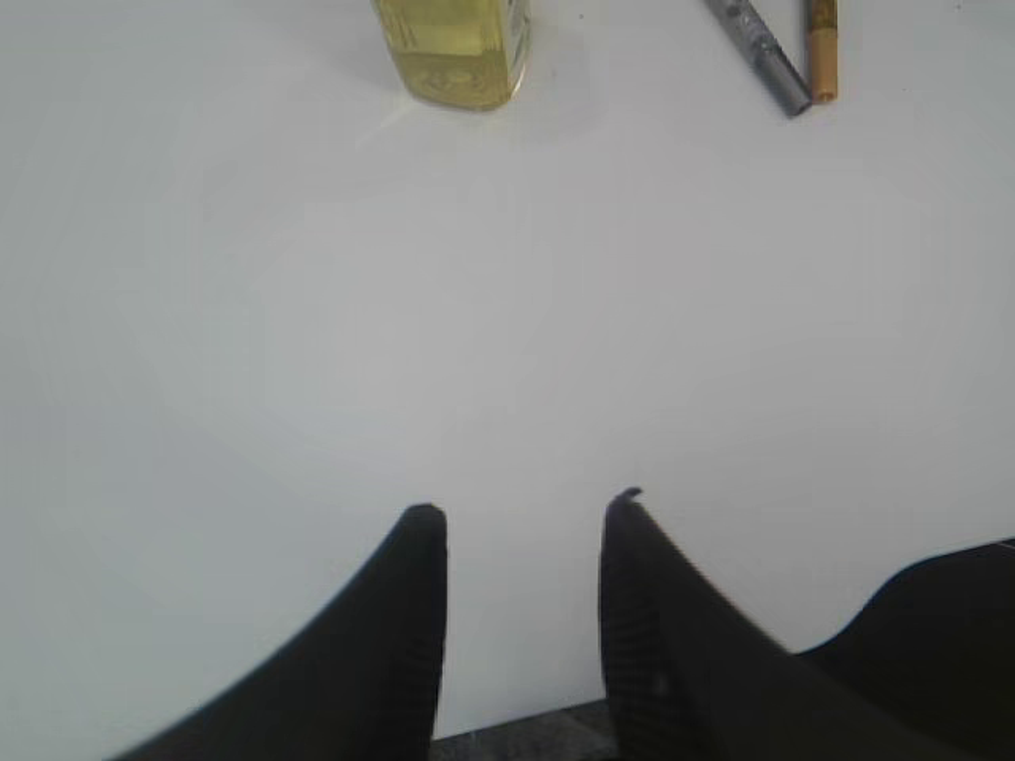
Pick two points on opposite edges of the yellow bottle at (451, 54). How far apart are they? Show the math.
Physical span ≈ 6.3 cm
Edges: (392, 54), (525, 54)
Apparent span = 525 − 392 = 133 px
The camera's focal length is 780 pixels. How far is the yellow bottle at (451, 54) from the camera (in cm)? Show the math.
Depth = focal length × physical span ÷ apparent span = 780 × 6.3 ÷ 133 = 36.9 cm
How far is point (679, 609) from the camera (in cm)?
8.7
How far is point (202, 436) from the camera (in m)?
0.369
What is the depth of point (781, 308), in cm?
36.3
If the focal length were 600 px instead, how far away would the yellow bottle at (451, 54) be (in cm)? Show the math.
Depth = focal length × physical span ÷ apparent span = 600 × 6.3 ÷ 133 = 28.4 cm
